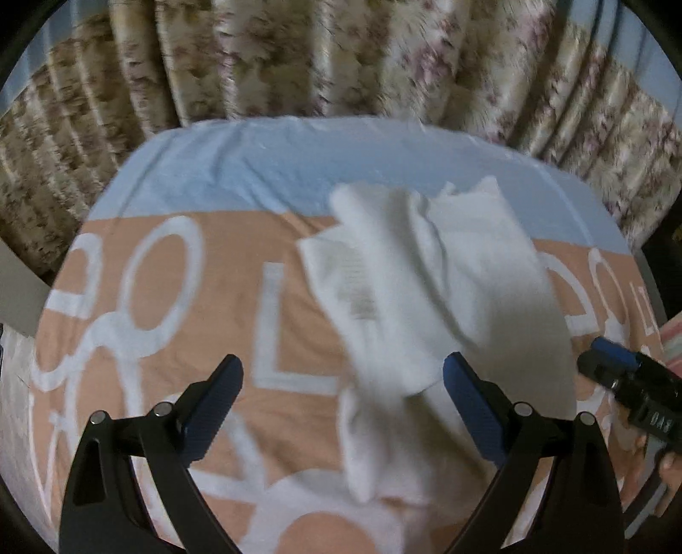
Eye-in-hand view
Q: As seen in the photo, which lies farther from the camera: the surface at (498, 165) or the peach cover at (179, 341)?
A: The surface at (498, 165) is more distant.
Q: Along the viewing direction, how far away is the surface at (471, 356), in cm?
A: The surface at (471, 356) sits about 17.0 centimeters away.
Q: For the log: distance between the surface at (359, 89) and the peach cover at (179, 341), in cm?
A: Straight line: 63.8 centimeters.
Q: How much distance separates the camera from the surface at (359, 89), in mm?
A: 515 millimeters.
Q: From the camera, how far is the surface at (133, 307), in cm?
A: Its depth is about 19.1 centimeters.
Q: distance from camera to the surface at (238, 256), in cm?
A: Close to 22.8 centimeters.
